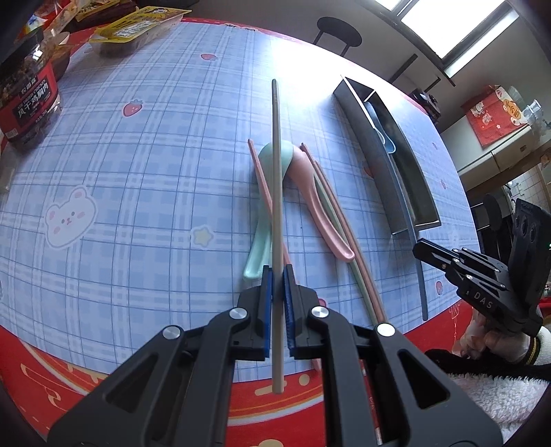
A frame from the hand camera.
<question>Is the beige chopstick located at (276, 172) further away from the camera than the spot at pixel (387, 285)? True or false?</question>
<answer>false</answer>
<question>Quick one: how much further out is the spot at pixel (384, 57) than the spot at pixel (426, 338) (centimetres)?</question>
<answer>73.7 cm</answer>
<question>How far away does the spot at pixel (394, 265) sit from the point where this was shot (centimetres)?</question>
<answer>23.8 cm</answer>
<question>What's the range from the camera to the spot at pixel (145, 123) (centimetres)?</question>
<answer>18.0 cm</answer>
